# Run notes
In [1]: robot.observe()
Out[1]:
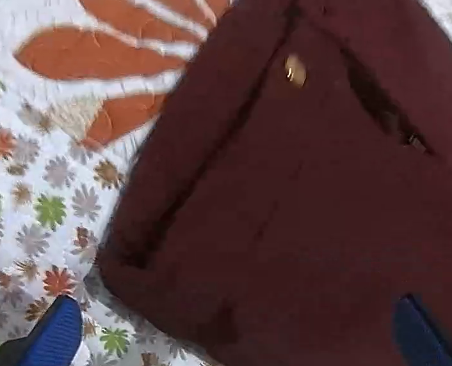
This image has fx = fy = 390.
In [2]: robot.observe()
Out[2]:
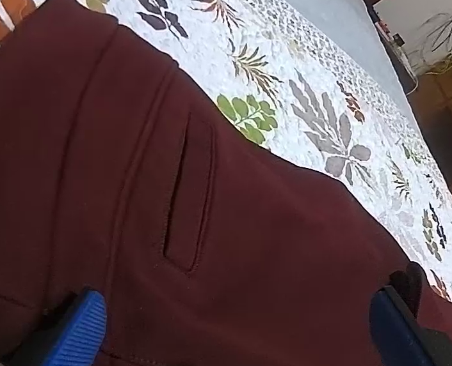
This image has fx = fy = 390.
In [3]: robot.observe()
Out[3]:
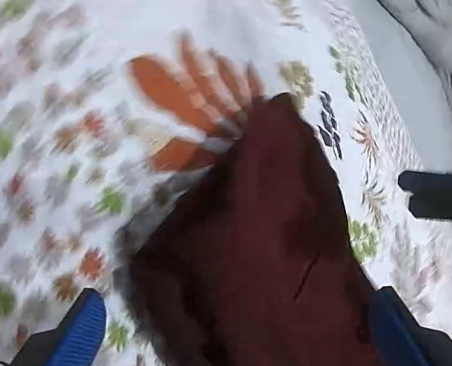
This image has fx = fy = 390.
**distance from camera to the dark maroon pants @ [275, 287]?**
227mm

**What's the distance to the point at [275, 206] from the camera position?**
246mm

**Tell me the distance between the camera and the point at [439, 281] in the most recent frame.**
625mm

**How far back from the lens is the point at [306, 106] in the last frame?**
384mm

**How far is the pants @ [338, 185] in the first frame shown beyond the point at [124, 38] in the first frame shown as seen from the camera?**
37mm

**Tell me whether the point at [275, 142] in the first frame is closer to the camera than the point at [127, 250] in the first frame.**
no

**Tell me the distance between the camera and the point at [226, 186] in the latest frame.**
210mm

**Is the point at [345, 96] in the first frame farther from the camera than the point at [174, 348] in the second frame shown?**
yes

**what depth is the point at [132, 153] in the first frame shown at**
166mm

